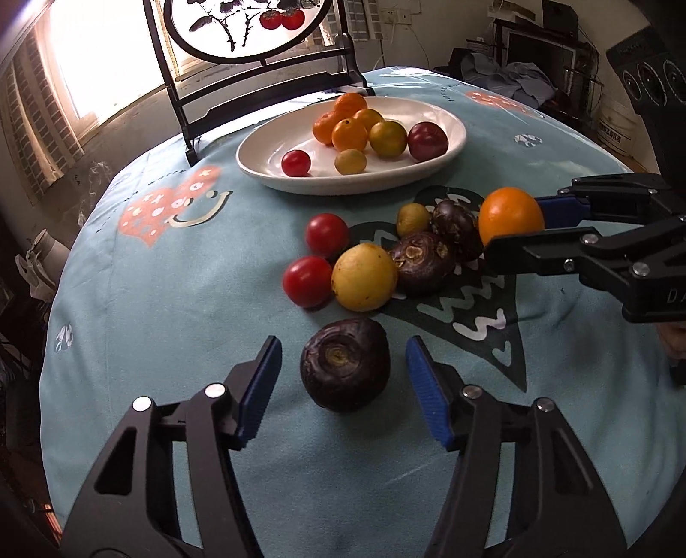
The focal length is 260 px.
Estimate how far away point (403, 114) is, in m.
0.319
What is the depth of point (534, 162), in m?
0.231
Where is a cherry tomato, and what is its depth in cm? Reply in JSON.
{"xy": [305, 283], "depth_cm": 14.6}
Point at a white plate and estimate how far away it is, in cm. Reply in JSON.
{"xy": [260, 152], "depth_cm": 28.0}
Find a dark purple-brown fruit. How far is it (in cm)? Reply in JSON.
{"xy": [346, 359], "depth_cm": 10.8}
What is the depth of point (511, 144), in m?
0.258
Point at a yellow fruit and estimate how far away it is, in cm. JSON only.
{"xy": [365, 274], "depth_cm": 13.3}
